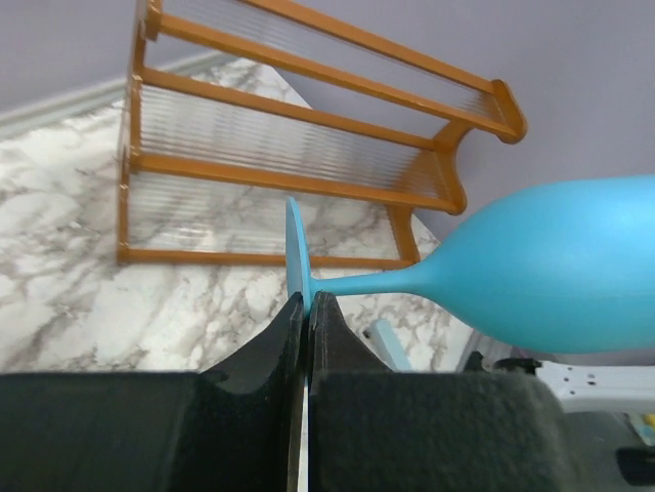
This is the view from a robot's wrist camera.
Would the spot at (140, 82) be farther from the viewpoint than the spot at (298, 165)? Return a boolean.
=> False
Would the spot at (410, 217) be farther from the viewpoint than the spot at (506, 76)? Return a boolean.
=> True
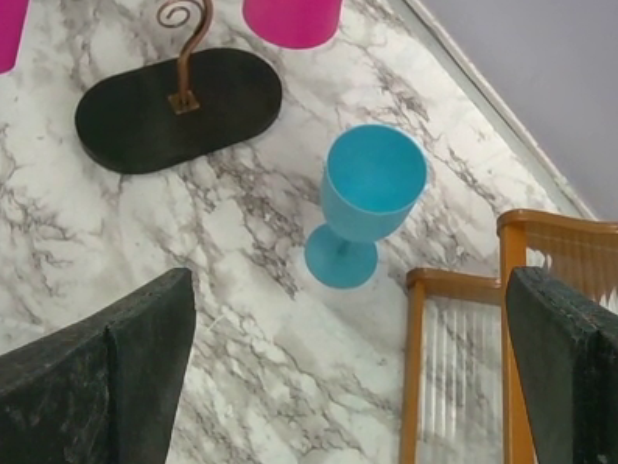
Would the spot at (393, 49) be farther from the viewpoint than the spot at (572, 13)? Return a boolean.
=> True
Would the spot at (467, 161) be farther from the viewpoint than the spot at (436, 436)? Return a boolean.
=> True
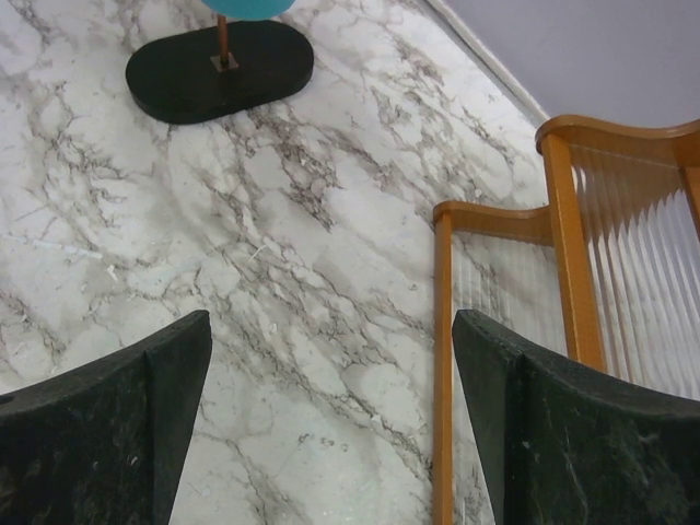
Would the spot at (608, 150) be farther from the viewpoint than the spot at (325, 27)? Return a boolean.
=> False
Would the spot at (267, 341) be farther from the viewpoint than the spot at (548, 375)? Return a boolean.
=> True
